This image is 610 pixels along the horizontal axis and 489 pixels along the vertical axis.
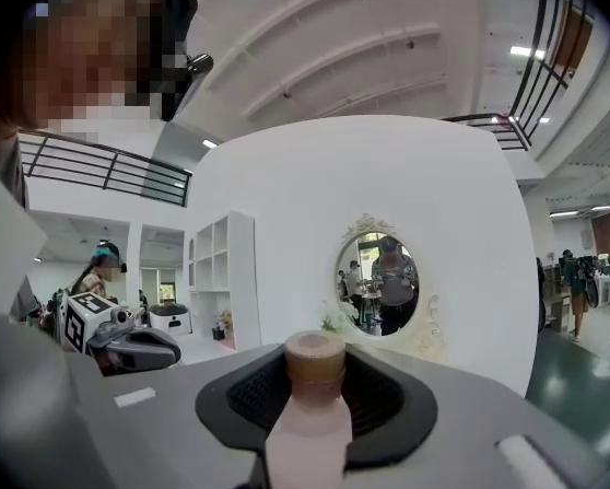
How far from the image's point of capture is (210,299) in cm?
158.2

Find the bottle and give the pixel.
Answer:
[313,426]

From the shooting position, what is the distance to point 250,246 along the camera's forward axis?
4.417 ft

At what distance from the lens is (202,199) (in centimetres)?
202.9

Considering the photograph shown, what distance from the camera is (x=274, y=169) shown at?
1314 mm

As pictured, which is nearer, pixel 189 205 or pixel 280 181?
pixel 280 181

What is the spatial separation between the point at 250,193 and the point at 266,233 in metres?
0.454

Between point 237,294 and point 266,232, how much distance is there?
0.528 m

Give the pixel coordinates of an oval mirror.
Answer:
(382, 283)

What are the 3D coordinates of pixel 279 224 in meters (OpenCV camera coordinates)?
(-0.188, -0.144, 1.206)

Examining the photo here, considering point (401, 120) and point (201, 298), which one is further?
point (201, 298)

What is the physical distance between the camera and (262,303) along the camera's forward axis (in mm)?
1215

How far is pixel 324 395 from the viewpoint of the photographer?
7.7 centimetres

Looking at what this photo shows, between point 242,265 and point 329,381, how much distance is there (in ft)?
4.258

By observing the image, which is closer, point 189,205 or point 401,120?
point 401,120

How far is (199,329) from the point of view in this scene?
152.1 centimetres

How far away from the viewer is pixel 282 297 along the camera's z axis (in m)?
1.114

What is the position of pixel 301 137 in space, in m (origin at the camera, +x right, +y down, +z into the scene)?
(-0.041, -0.860, 1.219)

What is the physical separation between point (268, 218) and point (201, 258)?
0.861 metres
